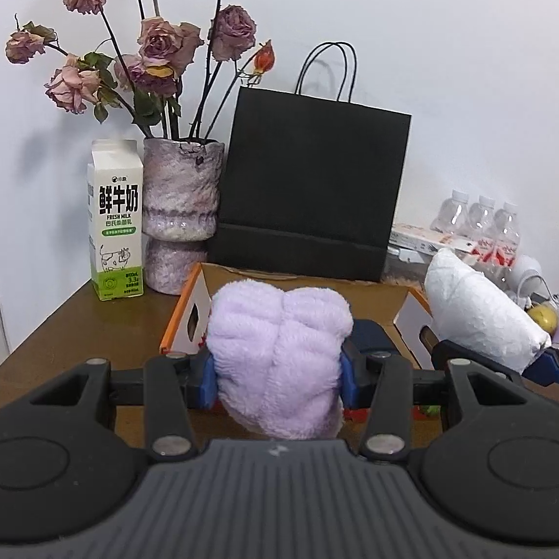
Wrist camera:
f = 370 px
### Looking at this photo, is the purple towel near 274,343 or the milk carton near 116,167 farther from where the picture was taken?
milk carton

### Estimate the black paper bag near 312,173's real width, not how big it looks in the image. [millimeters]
251

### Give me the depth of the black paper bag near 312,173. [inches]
20.1

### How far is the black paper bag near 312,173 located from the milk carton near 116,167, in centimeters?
27.6

